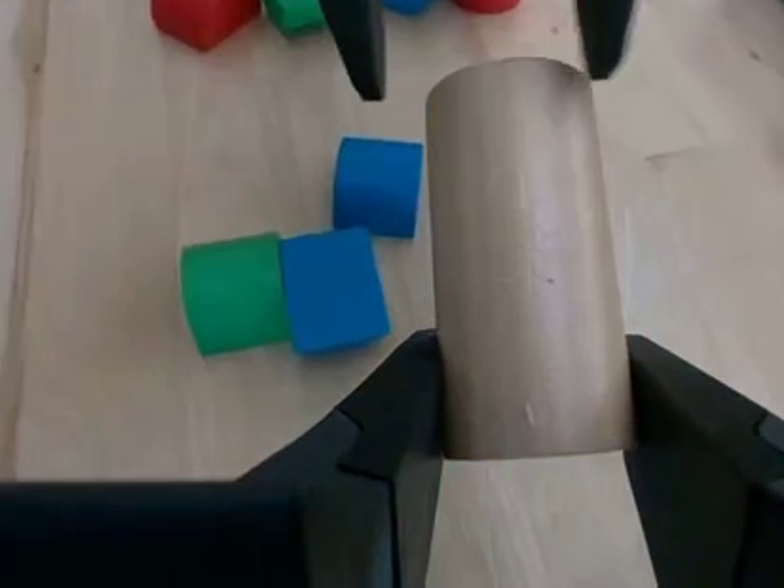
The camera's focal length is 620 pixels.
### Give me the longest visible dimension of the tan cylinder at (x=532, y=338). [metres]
0.062 m.

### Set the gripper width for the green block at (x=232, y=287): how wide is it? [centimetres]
2.9 cm.

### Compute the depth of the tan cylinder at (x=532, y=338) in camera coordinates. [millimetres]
87 mm.

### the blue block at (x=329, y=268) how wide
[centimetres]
2.9 cm.

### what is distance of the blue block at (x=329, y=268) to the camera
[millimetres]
195 mm.

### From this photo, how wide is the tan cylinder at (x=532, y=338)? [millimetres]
29 mm.

